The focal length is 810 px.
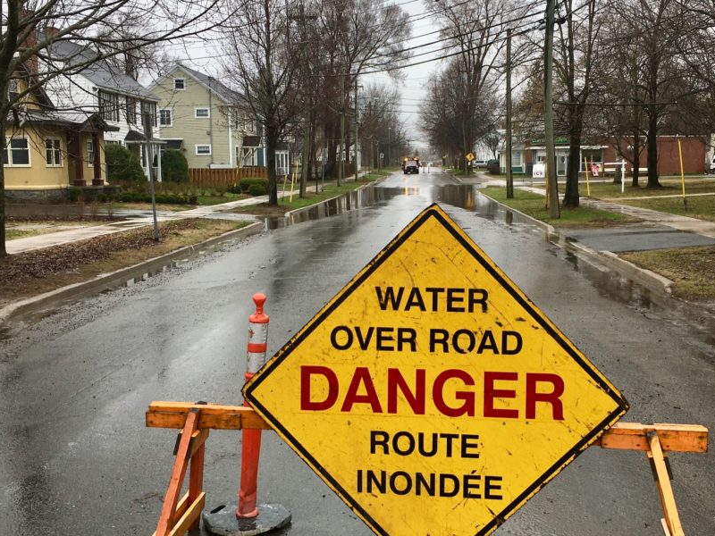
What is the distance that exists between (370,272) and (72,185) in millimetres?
36270

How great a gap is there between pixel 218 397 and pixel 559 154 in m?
69.5

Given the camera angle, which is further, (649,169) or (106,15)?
(649,169)

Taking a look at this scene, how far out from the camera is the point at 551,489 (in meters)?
4.79

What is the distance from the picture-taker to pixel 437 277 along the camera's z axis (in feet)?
11.0

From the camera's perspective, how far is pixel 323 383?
3425 millimetres

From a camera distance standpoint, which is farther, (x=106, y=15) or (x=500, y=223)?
(x=500, y=223)

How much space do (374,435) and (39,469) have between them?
9.26ft

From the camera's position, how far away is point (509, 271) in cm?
1395

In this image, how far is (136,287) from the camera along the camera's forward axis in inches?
519

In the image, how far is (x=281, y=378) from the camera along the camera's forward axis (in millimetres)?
3449

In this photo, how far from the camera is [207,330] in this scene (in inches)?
374

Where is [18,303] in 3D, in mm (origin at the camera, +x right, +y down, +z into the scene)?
(-4610, 481, 11233)

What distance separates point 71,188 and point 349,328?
3468 cm

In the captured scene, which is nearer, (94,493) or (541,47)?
(94,493)

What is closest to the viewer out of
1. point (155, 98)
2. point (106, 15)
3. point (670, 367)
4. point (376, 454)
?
point (376, 454)

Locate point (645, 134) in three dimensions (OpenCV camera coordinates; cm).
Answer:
(1497, -694, 4145)

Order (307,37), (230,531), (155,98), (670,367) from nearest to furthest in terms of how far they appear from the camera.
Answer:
1. (230,531)
2. (670,367)
3. (307,37)
4. (155,98)

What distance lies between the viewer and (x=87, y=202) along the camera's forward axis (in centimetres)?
3522

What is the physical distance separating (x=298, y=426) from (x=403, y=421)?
0.45 m

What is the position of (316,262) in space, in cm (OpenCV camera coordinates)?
(-78, -11, 1577)

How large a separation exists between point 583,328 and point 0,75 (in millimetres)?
10517

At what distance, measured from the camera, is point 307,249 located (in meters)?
18.2
